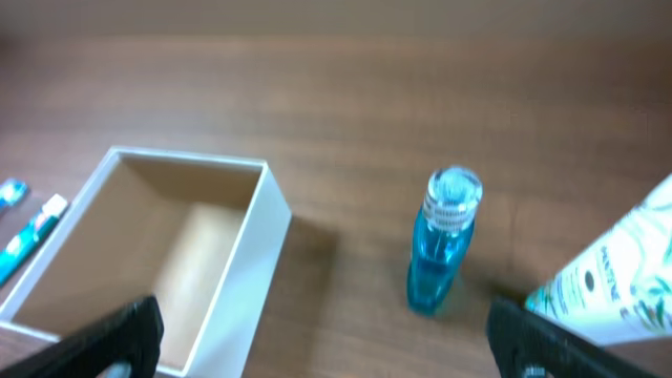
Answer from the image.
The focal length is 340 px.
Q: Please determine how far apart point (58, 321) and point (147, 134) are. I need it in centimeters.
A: 28.7 centimeters
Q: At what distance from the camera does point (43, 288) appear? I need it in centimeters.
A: 30.8 centimeters
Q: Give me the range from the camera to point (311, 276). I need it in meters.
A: 0.362 meters
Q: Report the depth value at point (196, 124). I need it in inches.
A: 20.3 inches
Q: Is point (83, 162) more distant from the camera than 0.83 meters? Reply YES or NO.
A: NO
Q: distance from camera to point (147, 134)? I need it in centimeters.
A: 51.9 centimeters
